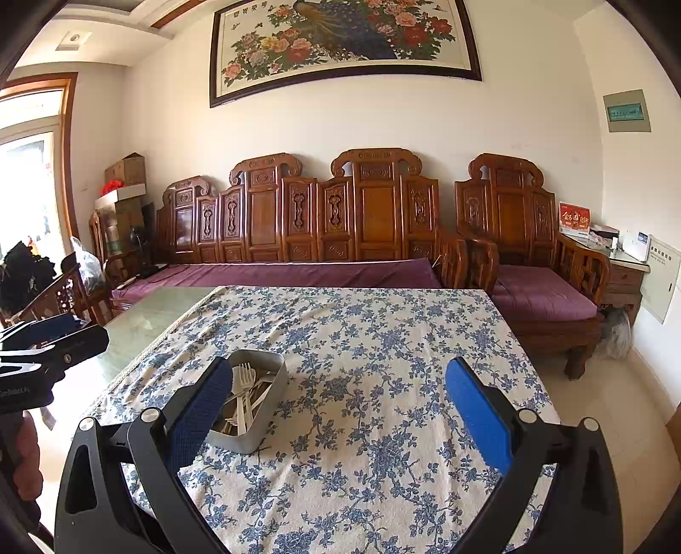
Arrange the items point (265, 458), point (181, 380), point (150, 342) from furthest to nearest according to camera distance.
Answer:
point (150, 342)
point (181, 380)
point (265, 458)

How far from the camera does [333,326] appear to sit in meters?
0.682

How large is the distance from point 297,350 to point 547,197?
1651 mm

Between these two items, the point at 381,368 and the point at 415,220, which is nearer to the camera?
the point at 381,368

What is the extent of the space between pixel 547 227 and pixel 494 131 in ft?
2.191

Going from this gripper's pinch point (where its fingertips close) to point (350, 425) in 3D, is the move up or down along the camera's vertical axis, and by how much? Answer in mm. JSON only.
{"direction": "down", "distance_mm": 193}

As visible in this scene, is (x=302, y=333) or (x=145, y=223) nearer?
(x=302, y=333)

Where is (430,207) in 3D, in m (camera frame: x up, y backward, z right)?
(0.449, -1.365, 0.515)

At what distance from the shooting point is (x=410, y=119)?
1.261 metres

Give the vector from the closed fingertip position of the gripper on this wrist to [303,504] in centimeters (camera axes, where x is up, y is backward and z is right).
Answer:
(-25.6, -13.3, -4.9)

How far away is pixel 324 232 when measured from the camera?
4.963 ft

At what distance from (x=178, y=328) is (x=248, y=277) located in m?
0.700

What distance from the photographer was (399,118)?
1274 mm

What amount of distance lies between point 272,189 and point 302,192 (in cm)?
20.4

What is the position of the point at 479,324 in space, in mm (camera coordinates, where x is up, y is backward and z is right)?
(-97, -629, 377)

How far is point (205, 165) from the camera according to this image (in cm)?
158.4

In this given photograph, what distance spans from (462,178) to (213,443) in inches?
64.09

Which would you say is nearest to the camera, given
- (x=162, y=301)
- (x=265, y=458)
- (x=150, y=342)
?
(x=265, y=458)

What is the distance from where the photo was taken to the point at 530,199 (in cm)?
119.7

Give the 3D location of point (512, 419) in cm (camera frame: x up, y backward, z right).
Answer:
(-4.2, -6.2, 5.5)

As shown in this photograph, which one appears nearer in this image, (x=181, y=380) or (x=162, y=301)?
(x=181, y=380)

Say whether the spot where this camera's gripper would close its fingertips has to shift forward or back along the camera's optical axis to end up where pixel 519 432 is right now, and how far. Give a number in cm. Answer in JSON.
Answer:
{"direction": "back", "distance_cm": 7.3}

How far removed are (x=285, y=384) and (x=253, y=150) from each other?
156.0 centimetres

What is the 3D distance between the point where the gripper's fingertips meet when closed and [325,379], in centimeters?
40.1

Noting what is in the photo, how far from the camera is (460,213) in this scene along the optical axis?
1.336 meters

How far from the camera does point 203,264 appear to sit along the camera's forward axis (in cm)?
168.9

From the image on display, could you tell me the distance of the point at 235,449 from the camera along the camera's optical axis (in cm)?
33.2
